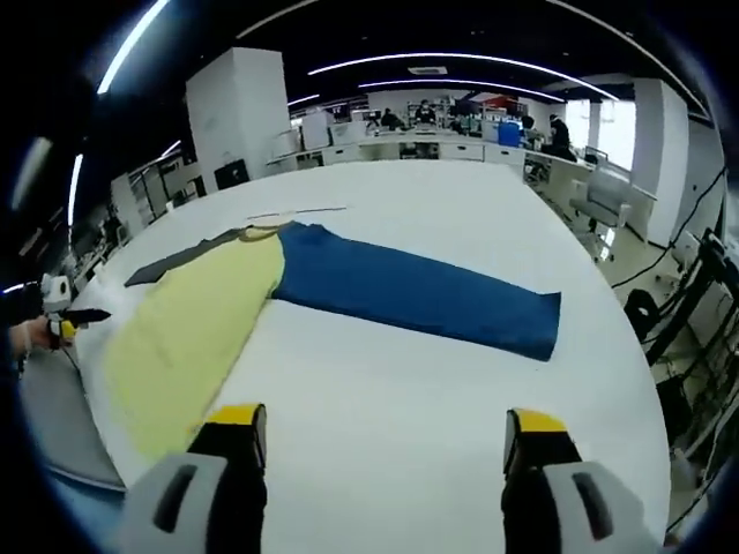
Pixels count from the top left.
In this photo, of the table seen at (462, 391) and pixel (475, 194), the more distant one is pixel (475, 194).
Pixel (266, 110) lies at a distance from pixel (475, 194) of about 303 cm.
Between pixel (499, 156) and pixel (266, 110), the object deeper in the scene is pixel (266, 110).
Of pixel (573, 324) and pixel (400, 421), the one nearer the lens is pixel (400, 421).
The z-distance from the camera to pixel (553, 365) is 16 cm.
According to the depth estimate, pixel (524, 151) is 160 cm from the camera.
